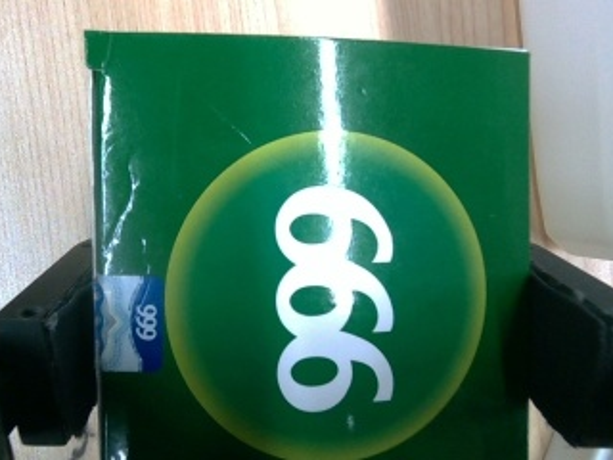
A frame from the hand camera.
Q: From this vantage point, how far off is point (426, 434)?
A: About 66 millimeters
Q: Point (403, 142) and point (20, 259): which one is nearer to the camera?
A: Point (403, 142)
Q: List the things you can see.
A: a box, black gripper jaws, a pale wooden surface, a whitish object
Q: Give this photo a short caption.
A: Packaged product between gripper jaws
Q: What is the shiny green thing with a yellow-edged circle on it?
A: a 999 box
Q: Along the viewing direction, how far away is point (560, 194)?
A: About 158 millimeters
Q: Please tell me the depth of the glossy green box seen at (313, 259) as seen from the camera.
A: About 61 millimeters
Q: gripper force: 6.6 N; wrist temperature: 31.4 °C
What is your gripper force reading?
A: 6.6 N
